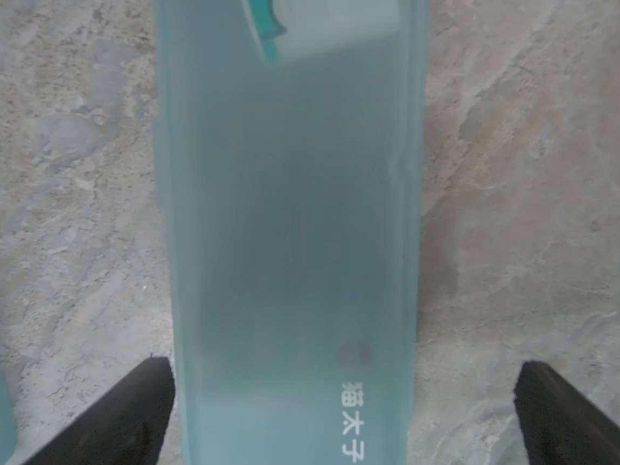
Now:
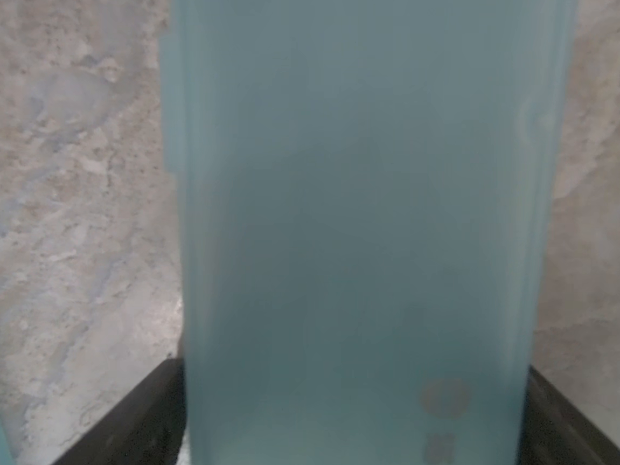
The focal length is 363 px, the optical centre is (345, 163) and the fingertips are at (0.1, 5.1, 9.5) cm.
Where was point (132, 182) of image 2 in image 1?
[112, 196]
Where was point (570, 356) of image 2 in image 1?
[433, 333]
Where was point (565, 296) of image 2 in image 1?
[427, 288]
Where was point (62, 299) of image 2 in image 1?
[56, 282]
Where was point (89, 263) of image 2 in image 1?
[77, 256]
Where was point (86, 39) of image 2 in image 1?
[83, 94]
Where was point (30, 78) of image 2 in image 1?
[40, 120]
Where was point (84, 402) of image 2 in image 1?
[69, 363]
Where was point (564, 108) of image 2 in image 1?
[421, 155]
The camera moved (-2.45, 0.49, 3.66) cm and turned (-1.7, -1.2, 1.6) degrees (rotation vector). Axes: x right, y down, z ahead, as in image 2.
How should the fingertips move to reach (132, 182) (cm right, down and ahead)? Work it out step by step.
In image 1: (112, 196)
Lens distortion: small, but non-square pixels can throw off triangulation
Depth ≈ 9.2 cm
Right of the camera = (x - centre x) × depth / focal length = (132 - 345) × 9.2 / 363 = -5.4 cm
Down from the camera = (y - centre y) × depth / focal length = (182 - 163) × 9.2 / 363 = 0.5 cm
From the fingertips = (right, down, depth) - fingertips = (-5.4, 0.5, 9.2) - (0.1, 5.1, 9.5) = (-5.5, -4.6, -0.3) cm
Between the fingers? no
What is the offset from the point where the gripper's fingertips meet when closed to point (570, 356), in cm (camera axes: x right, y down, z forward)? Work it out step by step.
In image 1: (433, 333)
Lens distortion: small
With the camera's turn undone = (433, 333) rotated by (1.7, 1.2, -1.6) degrees = (444, 318)
Disparity in x = 444 - 570 = -126 px
Pixels from centre = 444 - 345 = 99 px
Depth = (focal length × move right - pixels from centre × move ahead) / disparity = (363 × (-2.45) - 99 × 3.66) / (-126) = (-889.35 - 362.34) / (-126) = -1251.69 / (-126) = 9.9 cm
Right of the camera ≈ 6.2 cm
Down from the camera ≈ 4.9 cm
From the fingertips = (right, down, depth) - fingertips = (6.2, 4.9, 9.9) - (0.1, 5.1, 9.5) = (6.1, -0.2, 0.4) cm
Between the fingers? no
